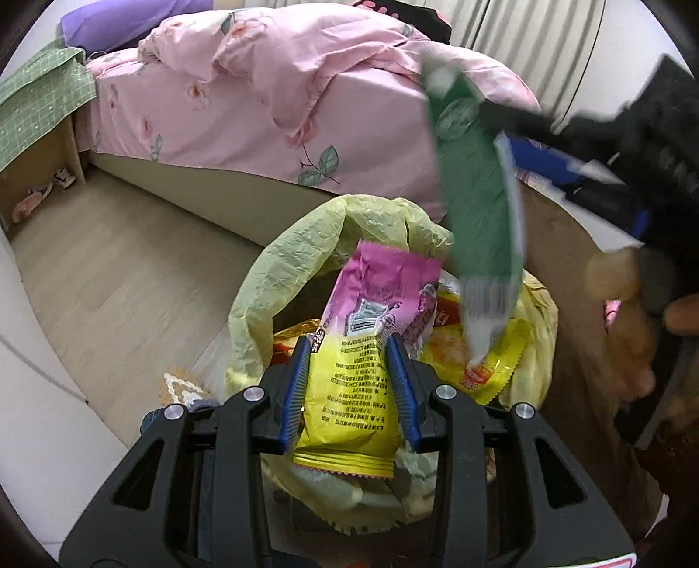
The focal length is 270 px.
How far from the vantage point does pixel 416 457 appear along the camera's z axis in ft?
0.367

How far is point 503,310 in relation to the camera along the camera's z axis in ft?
0.362

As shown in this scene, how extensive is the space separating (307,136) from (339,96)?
111mm

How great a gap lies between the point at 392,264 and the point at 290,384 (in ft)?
0.315

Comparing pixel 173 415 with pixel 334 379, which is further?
pixel 334 379

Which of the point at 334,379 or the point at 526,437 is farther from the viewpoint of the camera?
the point at 334,379

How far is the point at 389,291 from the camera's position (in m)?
0.150

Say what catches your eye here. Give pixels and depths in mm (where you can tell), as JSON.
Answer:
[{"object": "green cloth", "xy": [39, 114]}, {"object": "brown-covered table", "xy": [564, 245], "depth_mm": 285}, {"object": "light wood floor", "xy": [114, 280]}, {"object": "pink floral quilt", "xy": [271, 88], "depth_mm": 364}, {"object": "pale yellow trash bag", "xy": [280, 280], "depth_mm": 153}, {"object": "carton", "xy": [476, 206], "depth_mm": 111}]

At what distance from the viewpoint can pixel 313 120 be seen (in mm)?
460

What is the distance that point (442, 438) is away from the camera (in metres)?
0.064

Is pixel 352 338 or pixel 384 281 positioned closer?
pixel 352 338

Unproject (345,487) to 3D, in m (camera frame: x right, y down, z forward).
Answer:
(0.000, 0.090, 0.091)

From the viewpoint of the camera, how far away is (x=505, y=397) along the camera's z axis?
0.474 feet

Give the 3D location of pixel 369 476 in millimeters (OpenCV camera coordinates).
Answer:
(10, 82, 90)

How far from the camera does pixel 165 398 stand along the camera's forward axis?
0.461 meters

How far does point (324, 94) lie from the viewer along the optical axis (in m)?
0.416

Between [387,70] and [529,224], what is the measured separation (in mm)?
391

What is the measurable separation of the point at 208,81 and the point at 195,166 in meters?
0.301
